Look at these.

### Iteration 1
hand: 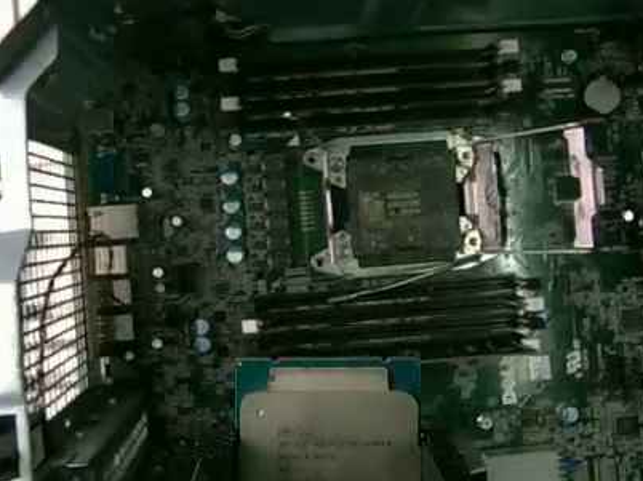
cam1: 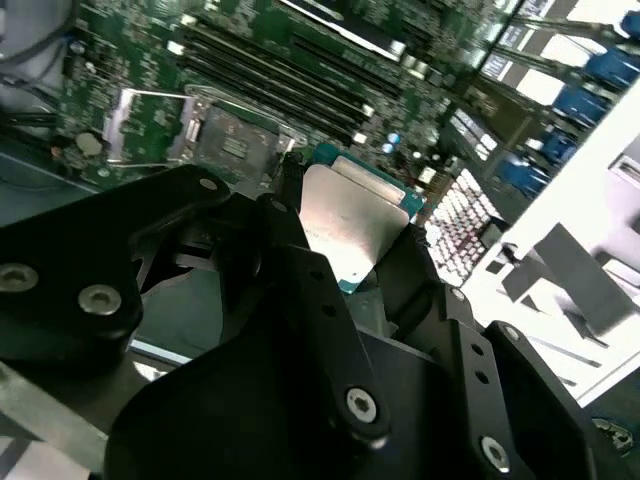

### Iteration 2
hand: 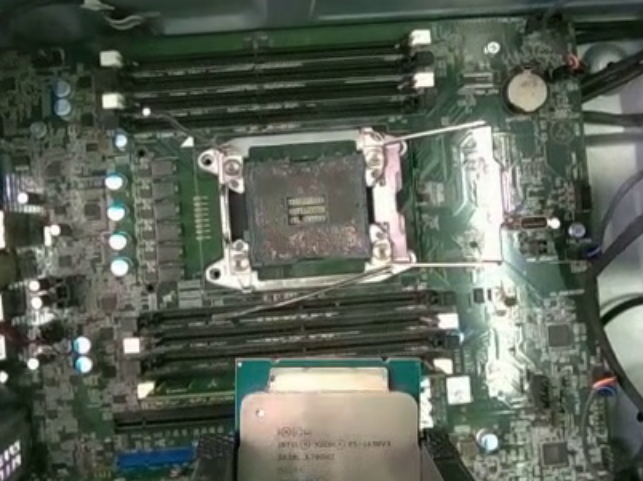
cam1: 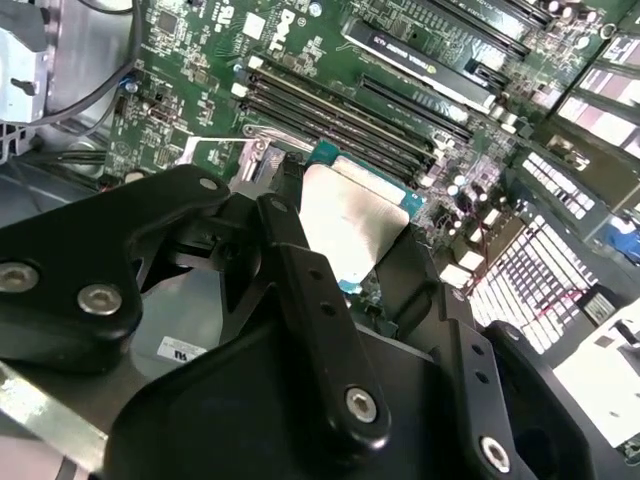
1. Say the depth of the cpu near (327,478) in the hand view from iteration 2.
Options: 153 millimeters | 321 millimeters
153 millimeters
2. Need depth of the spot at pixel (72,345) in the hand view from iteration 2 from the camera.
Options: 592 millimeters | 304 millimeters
304 millimeters
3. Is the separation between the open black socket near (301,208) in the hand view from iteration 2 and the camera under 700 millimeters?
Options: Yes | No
Yes
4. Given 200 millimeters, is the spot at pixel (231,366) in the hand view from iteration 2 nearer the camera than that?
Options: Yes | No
No
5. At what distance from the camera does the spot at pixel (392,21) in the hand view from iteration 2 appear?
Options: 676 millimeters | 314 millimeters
314 millimeters
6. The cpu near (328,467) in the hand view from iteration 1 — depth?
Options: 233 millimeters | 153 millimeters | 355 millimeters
153 millimeters
